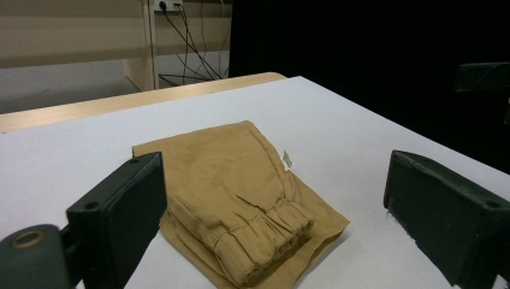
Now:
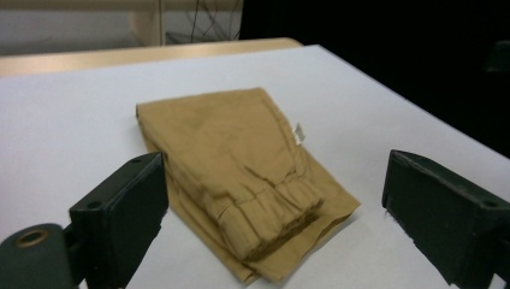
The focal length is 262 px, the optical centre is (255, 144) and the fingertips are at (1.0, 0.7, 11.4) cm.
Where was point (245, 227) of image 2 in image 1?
[240, 253]
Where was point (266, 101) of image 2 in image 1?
[254, 133]
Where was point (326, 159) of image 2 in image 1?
[314, 182]
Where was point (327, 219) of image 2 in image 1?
[319, 239]
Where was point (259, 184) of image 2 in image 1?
[251, 211]
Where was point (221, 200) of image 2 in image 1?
[216, 229]
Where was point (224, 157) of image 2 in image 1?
[216, 188]
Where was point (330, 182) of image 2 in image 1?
[319, 204]
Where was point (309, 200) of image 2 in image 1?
[299, 222]
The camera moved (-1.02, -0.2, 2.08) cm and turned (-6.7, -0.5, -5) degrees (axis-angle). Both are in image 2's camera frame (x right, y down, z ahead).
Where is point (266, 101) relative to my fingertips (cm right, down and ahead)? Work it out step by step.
Same point in image 1: (254, 133)
Lens distortion: small
Corrected for the turn = (254, 133) rotated by (6.7, 0.5, 5) degrees = (259, 102)
Disparity in x = 259 - 266 = -7 px, too small to triangulate
Depth: about 36.4 cm
Right of the camera = (x - centre x) * depth / focal length = (266 - 255) * 36.4 / 262 = 1.5 cm
Down from the camera = (y - centre y) * depth / focal length = (101 - 144) * 36.4 / 262 = -6.0 cm
From the fingertips = (right, down, depth) - fingertips = (1.5, -6.0, 36.4) - (1.0, 0.7, 11.4) = (0.5, -6.7, 25.0) cm
If I closed now, would that point be between the fingertips? no
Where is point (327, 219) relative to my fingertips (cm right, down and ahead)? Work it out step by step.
Same point in image 1: (319, 239)
Lens distortion: small
Corrected for the turn = (319, 239) rotated by (6.7, 0.5, 5) degrees = (312, 211)
Disparity in x = 312 - 327 = -15 px
Pixels from centre = 312 - 255 = 57 px
Depth = (focal length * move right - pixels from centre * move ahead) / disparity = (262 * (-1.02) - 57 * 2.08) / (-15) = (-267.24 - 118.56) / (-15) = -385.8 / (-15) = 25.7 cm
Right of the camera = (x - centre x) * depth / focal length = (327 - 255) * 25.7 / 262 = 7.1 cm
Down from the camera = (y - centre y) * depth / focal length = (219 - 144) * 25.7 / 262 = 7.4 cm
From the fingertips = (right, down, depth) - fingertips = (7.1, 7.4, 25.7) - (1.0, 0.7, 11.4) = (6.1, 6.7, 14.3) cm
If I closed now, would that point be between the fingertips? no
